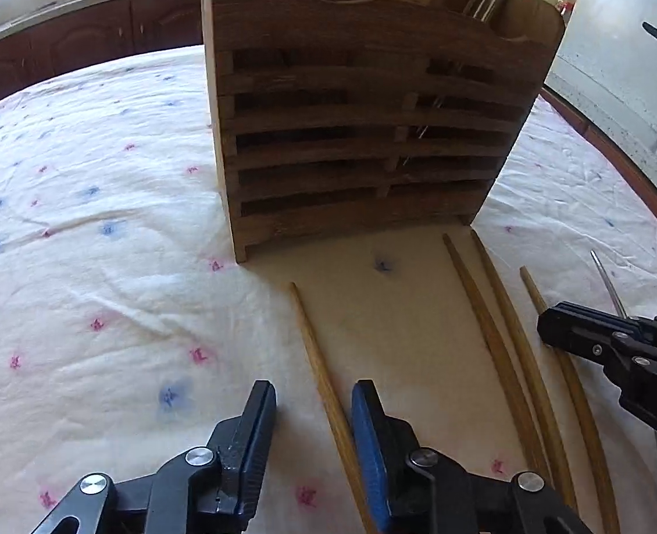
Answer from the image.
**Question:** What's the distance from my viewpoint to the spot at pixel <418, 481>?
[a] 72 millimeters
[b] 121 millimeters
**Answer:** a

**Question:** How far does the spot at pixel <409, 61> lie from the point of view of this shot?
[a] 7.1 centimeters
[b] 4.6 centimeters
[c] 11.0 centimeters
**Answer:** c

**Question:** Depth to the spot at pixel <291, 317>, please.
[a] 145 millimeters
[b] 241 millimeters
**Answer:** a

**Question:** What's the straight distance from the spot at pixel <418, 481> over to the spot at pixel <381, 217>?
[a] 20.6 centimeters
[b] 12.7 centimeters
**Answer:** b

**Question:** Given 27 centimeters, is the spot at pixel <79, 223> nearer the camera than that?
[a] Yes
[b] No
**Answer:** a

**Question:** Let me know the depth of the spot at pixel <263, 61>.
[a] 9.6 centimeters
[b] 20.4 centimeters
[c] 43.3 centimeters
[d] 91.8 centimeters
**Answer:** a

